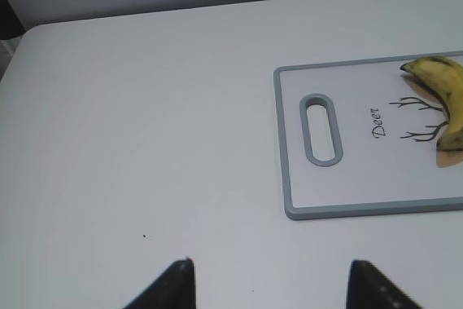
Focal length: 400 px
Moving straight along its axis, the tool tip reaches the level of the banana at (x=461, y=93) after 32.4 centimetres.
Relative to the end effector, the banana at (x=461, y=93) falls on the right.
